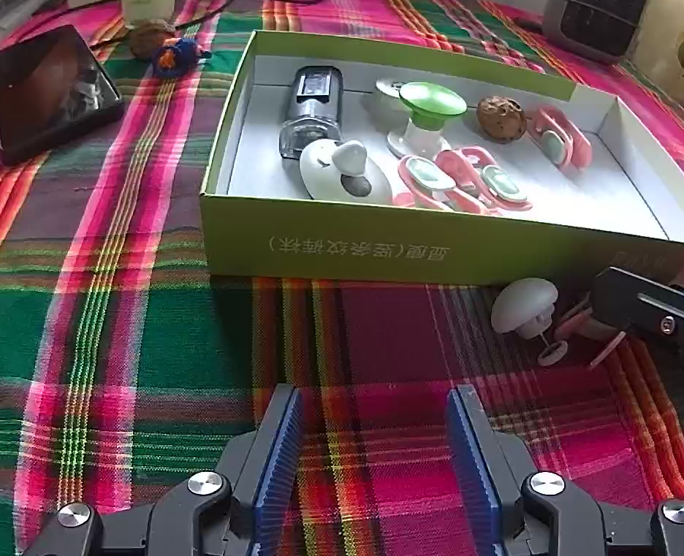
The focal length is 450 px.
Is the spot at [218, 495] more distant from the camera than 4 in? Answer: No.
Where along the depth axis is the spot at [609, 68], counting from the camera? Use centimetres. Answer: 42.8 cm.
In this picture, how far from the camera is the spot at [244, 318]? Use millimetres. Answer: 146 mm.
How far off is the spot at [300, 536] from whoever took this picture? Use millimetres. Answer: 105 mm.
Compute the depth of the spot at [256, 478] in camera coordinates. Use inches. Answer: 3.2 in.
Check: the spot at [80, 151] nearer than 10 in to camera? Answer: Yes.
